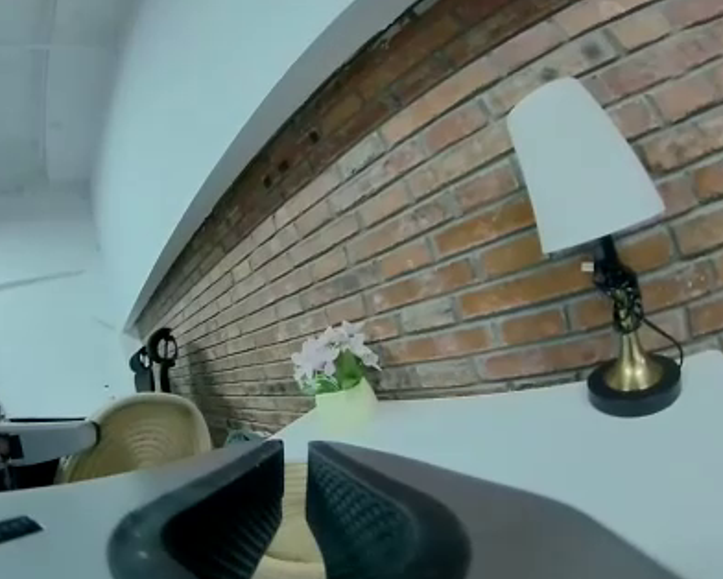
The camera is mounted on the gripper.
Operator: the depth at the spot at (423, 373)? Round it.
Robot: The camera is 57 centimeters from the spot at (423, 373).
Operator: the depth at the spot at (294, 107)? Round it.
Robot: The camera is 57 centimeters from the spot at (294, 107).
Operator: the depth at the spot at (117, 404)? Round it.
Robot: The camera is 18 centimeters from the spot at (117, 404).
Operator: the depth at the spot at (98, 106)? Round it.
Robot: The camera is 141 centimeters from the spot at (98, 106).
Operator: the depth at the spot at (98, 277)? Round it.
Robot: The camera is 198 centimeters from the spot at (98, 277).
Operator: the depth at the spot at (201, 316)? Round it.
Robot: The camera is 113 centimeters from the spot at (201, 316).
